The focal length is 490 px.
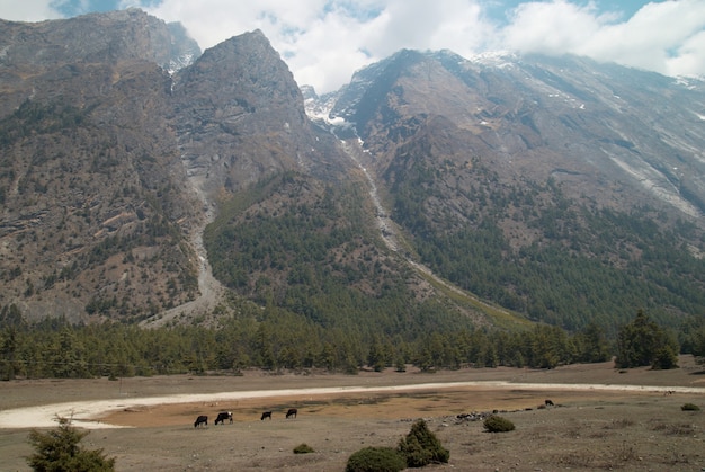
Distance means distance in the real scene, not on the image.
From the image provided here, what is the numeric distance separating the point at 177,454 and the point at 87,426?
79.0 ft

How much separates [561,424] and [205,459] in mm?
24657

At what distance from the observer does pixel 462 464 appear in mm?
23953

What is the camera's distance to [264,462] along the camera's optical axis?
92.7 feet

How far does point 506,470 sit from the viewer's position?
2161 cm

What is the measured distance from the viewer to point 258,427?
4612 cm

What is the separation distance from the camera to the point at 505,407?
59812mm

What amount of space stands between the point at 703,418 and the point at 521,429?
440 inches

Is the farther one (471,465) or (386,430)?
(386,430)

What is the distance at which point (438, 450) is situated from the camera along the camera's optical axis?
24.8 m

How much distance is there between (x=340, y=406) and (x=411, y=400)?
13.2 meters

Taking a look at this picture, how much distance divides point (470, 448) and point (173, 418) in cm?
4307

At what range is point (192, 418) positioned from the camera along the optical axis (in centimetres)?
5972

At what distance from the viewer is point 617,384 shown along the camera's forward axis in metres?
78.9

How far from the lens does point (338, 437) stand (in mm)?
37969

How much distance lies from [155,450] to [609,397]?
178ft

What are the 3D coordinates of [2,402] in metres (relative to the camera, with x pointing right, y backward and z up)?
(-48.09, -67.00, -22.92)

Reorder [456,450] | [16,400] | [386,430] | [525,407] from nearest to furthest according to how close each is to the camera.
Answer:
[456,450]
[386,430]
[525,407]
[16,400]

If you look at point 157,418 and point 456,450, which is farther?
point 157,418

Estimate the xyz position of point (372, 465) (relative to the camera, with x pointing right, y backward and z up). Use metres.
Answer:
(0.91, -22.58, -10.65)

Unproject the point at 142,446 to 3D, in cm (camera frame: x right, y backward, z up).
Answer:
(-1536, -3562, -1540)

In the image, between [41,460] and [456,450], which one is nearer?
[41,460]

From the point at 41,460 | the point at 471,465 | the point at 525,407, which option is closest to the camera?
the point at 41,460
